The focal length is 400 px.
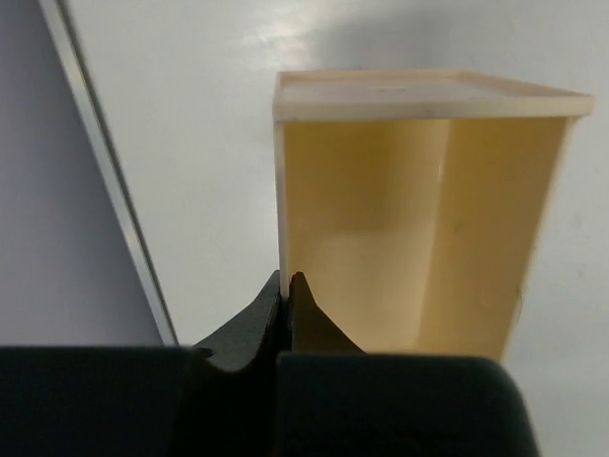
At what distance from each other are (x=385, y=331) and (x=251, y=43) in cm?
17.1

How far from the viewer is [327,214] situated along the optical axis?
0.591ft

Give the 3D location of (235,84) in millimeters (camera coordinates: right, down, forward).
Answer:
(-40, -83, 227)

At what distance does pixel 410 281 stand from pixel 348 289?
31 mm

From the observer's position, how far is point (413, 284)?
19.7 cm

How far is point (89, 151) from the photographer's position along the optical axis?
0.26m

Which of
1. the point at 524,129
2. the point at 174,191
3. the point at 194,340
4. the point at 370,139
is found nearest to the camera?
the point at 524,129

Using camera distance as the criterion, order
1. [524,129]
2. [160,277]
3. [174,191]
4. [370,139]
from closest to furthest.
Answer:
[524,129], [370,139], [174,191], [160,277]

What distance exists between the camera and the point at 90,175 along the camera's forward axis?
0.890ft

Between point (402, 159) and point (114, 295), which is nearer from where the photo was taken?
point (402, 159)

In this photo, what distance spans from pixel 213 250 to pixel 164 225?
0.04 meters

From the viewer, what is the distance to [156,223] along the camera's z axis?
26.7 cm

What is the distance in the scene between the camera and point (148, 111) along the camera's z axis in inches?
9.31

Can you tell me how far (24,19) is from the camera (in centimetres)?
22.5

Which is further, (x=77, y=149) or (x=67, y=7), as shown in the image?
(x=77, y=149)

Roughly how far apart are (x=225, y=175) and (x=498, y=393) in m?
0.23

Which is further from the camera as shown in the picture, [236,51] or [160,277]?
[160,277]

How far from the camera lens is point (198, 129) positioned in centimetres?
23.9

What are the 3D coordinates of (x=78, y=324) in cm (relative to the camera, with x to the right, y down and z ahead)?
(-14.9, 6.3, 25.8)

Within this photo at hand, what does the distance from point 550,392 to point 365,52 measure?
28.5cm

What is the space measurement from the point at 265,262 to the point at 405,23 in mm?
166

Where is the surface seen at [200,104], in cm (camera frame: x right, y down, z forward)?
(-6.1, -7.3, 23.3)

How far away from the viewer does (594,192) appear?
0.24 m
